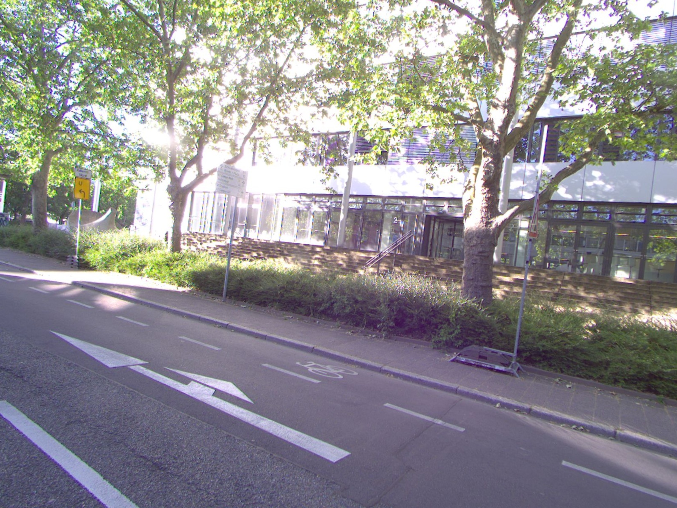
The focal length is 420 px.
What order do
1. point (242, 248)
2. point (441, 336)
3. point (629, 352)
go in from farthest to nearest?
1. point (242, 248)
2. point (441, 336)
3. point (629, 352)

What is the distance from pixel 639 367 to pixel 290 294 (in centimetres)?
732

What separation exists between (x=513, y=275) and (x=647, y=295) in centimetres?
405

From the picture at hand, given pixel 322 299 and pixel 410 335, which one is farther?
pixel 322 299

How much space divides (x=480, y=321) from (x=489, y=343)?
0.43m

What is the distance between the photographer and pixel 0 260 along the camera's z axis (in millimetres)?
15631

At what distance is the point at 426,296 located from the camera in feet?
29.2

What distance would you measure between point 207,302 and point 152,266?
3705 millimetres

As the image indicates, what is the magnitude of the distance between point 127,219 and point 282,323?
5152 cm

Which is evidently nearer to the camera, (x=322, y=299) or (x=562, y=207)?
(x=322, y=299)

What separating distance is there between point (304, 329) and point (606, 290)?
10333 millimetres

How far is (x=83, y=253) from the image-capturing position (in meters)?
15.9

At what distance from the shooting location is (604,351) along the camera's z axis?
24.5ft

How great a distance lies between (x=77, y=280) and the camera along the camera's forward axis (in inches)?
492

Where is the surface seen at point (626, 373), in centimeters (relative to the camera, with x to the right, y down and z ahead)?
(464, 185, 657)

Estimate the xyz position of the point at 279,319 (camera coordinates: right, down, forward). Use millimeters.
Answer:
(-1390, 1473, 9784)

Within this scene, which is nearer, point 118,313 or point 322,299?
point 118,313

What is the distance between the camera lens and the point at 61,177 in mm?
21457

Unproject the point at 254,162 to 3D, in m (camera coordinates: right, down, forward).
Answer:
(-5.90, -6.26, 29.99)

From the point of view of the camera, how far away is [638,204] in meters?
17.3

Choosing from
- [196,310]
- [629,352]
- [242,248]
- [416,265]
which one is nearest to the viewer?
[629,352]

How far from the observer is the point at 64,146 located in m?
20.8

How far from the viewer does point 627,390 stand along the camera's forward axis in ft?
21.3
